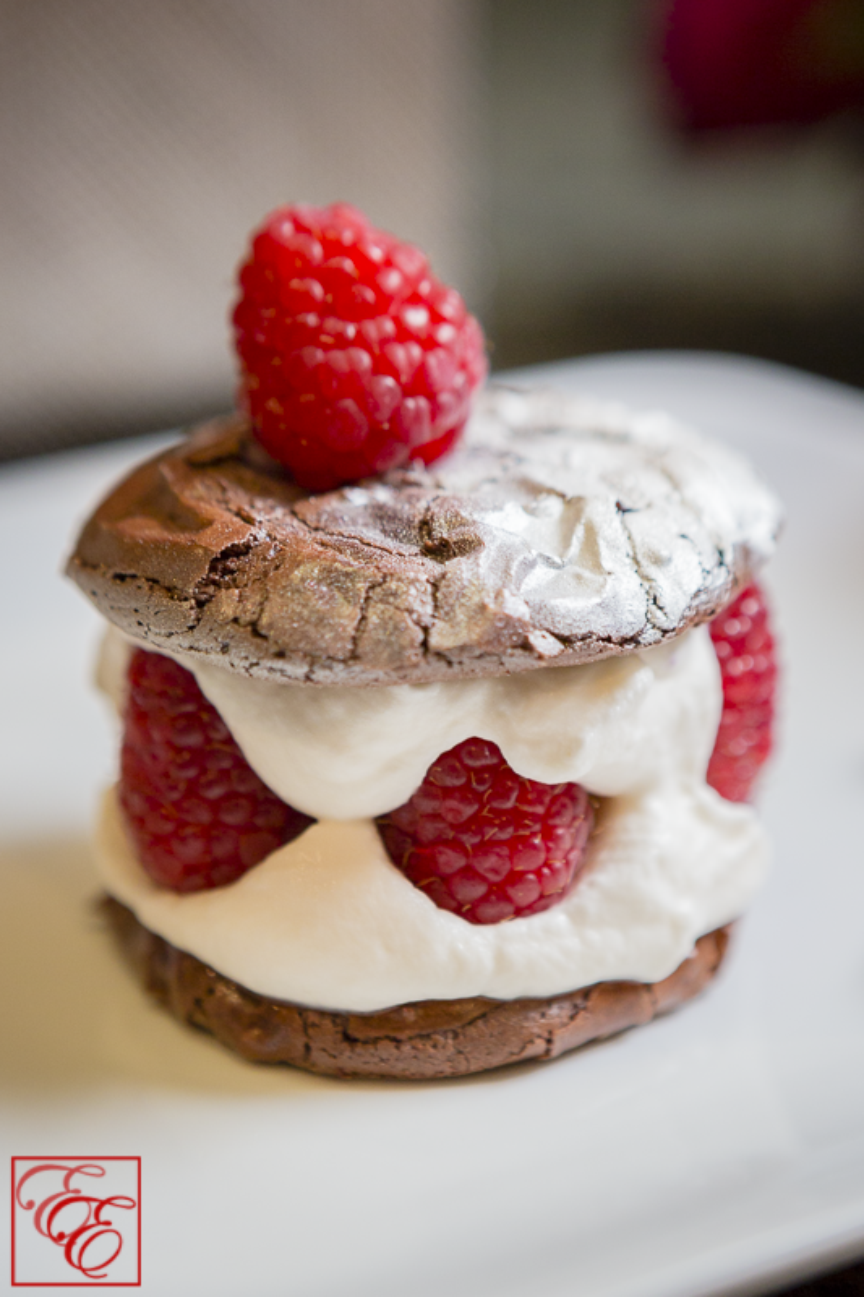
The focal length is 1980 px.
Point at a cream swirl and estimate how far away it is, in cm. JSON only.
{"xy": [384, 756], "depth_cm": 16.0}
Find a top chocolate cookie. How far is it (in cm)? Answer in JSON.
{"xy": [433, 547], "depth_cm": 15.9}
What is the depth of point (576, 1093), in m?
0.167
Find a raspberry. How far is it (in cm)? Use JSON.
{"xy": [350, 349], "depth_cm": 16.2}
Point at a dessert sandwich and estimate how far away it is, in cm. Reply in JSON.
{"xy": [425, 691], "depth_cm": 15.9}
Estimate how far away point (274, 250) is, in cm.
16.6
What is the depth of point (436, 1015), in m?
0.166
